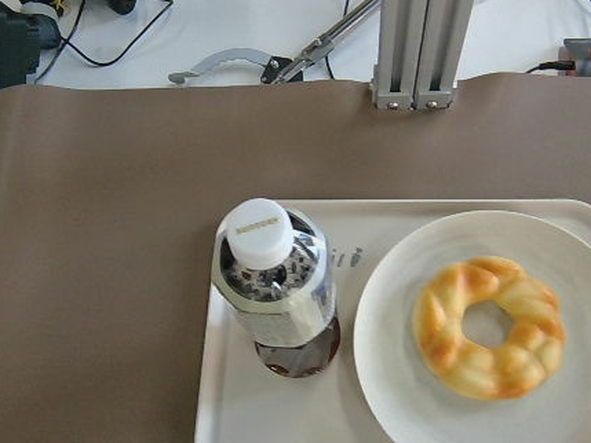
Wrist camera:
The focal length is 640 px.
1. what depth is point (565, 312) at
18.4 in
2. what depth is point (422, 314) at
18.0 in
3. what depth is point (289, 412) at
18.3 in
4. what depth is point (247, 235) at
13.1 in
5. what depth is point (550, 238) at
18.6 in
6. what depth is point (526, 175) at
20.3 in
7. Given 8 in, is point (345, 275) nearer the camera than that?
nope
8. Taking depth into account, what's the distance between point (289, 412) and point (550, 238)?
9.1 in
